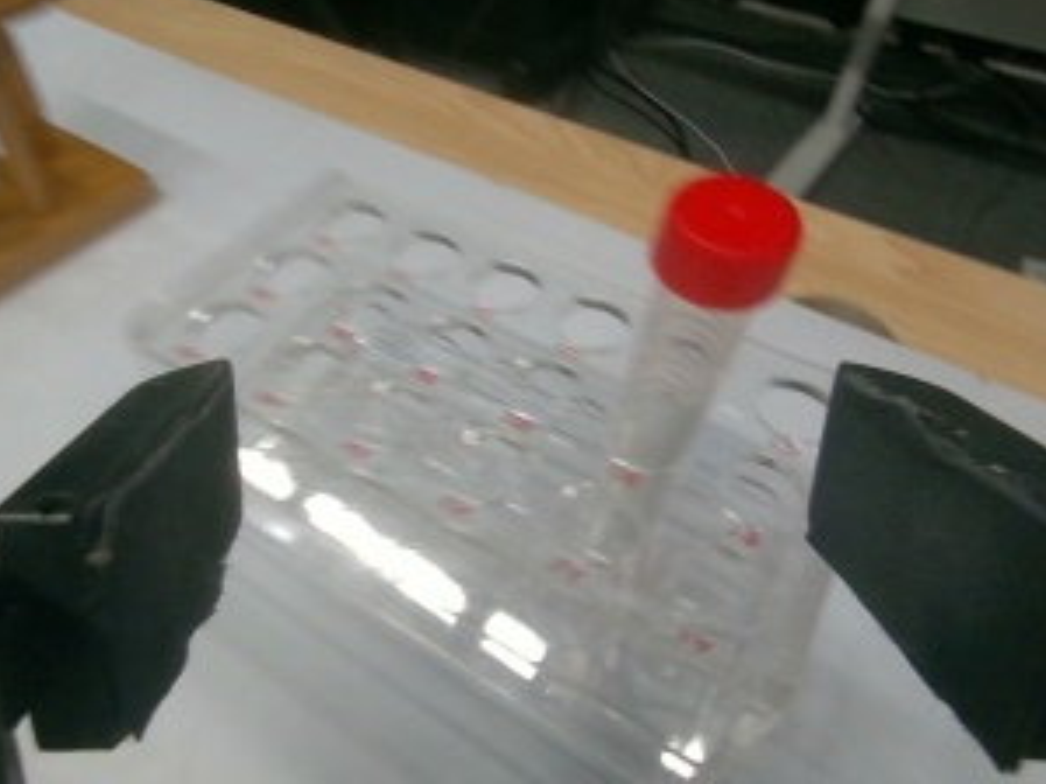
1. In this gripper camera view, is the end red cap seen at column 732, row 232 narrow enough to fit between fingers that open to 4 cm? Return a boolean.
true
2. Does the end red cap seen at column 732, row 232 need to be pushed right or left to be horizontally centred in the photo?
left
